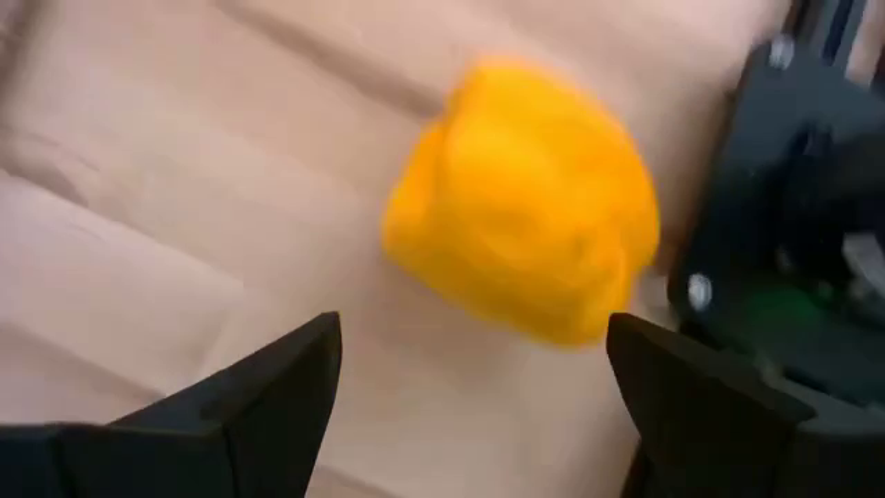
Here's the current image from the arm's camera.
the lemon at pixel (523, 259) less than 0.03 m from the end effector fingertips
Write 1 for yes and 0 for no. 1
